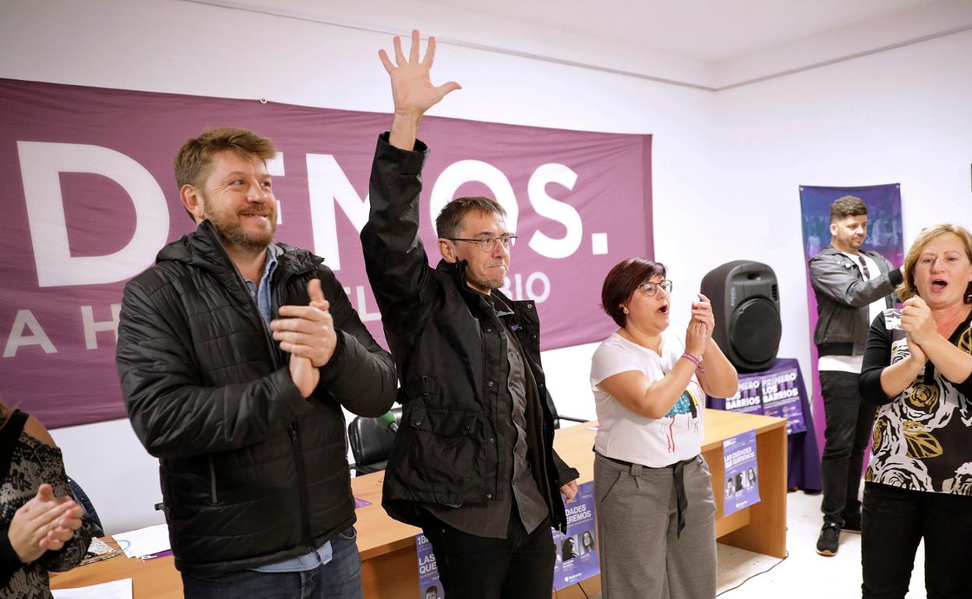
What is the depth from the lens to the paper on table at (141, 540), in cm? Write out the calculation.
Edges: (115, 541), (168, 528)
Physical size across the view ≈ 16.2 cm
Apparent size = √((168 - 115)² + (541 - 528)²) = 55 px
Focal length ≈ 660 px
Depth = focal length · physical size / apparent size = 660 · 16.2 / 55 = 194.4 cm
